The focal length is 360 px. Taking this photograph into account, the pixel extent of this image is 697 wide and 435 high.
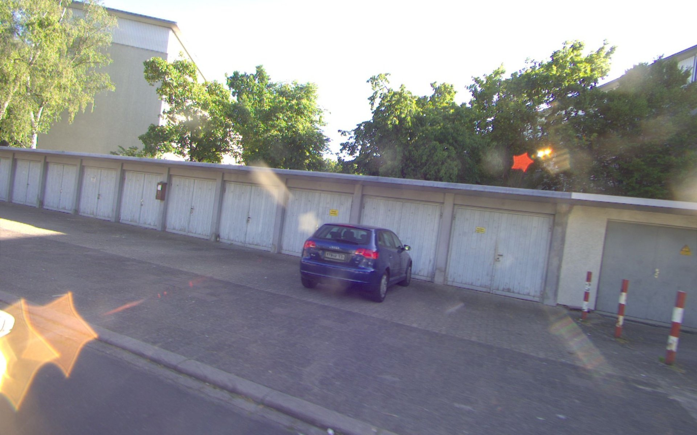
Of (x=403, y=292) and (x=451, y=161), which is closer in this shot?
(x=403, y=292)

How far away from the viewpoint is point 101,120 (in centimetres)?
3164

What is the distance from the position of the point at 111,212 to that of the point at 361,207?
11.7m

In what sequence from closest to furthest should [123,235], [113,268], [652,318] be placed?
[113,268] < [652,318] < [123,235]

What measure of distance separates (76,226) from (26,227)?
7.72ft

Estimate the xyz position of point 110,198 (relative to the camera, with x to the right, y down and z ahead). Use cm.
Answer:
(-1076, -124, 1607)

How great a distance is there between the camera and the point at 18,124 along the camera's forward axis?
75.5 feet

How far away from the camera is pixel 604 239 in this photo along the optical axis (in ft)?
29.0

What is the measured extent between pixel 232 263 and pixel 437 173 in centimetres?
1290

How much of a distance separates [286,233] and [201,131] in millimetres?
16819

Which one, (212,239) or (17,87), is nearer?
(212,239)

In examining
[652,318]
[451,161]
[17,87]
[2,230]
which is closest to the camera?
[652,318]

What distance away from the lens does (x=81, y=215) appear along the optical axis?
661 inches

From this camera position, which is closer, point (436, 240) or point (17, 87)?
point (436, 240)

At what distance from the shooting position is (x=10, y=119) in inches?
903

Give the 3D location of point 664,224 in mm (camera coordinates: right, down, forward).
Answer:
(7381, -64, 8417)

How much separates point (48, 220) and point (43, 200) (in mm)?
5339

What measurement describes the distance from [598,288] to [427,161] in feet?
40.4

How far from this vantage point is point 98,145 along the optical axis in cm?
3171

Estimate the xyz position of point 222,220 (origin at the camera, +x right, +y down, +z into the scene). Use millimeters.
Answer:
(-4861, -228, 13614)

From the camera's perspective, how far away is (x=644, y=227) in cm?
864

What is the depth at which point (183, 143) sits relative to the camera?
2148 centimetres

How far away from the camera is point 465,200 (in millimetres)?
10149
